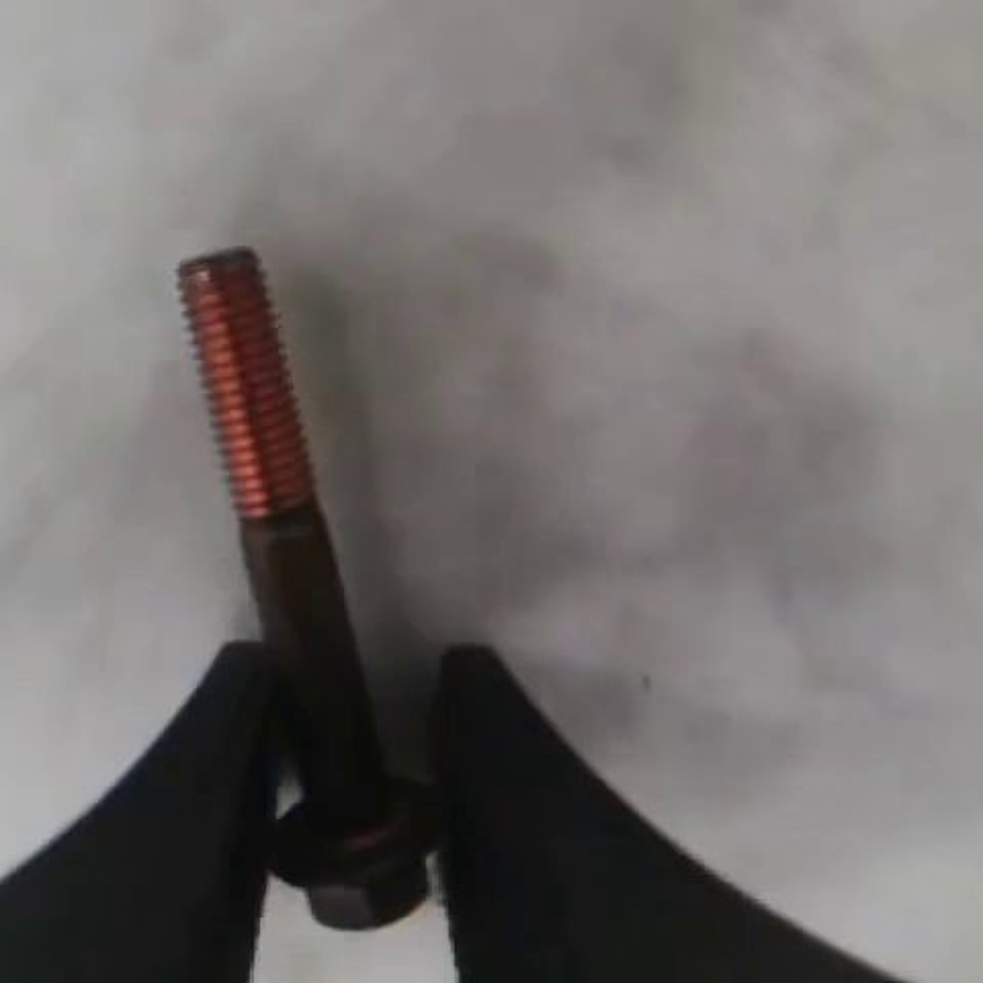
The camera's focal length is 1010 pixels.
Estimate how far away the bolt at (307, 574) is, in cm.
10.2
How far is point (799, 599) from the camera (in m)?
0.119
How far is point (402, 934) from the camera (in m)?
0.129
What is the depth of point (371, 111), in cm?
11.0
